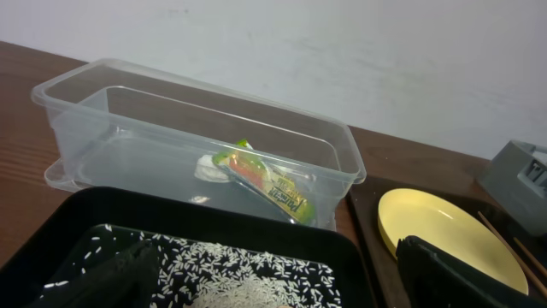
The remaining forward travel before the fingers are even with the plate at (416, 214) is 10.1 inches.
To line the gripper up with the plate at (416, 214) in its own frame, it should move 8.2 inches to the right and 7.3 inches down.
